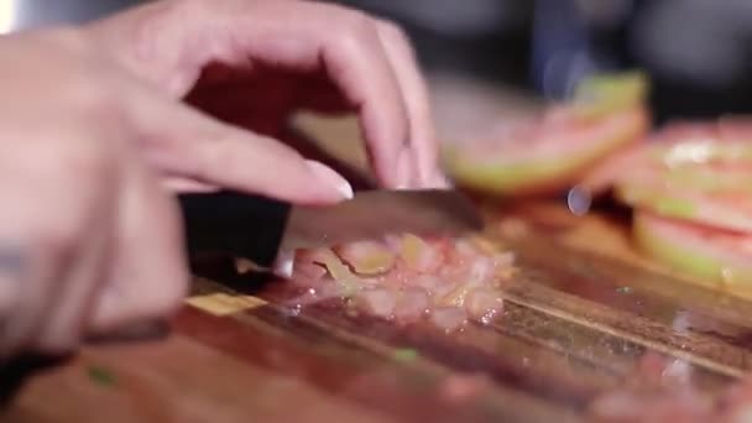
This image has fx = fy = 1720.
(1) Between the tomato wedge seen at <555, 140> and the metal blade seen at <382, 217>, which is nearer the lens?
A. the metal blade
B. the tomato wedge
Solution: A
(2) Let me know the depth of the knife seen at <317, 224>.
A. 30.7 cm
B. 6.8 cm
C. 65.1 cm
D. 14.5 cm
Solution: C
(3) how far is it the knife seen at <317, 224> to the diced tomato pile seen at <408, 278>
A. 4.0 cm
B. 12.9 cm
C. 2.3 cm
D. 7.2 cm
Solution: A
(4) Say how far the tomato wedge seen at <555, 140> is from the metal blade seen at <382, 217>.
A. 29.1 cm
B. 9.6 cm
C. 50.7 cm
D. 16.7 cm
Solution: D
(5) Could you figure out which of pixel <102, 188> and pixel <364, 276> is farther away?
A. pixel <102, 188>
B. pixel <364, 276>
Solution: B
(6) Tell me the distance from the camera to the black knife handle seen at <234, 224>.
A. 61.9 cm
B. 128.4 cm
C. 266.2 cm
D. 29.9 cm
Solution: A
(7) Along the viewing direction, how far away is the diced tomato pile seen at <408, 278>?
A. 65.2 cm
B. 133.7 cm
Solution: A
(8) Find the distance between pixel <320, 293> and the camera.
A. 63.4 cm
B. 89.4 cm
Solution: A
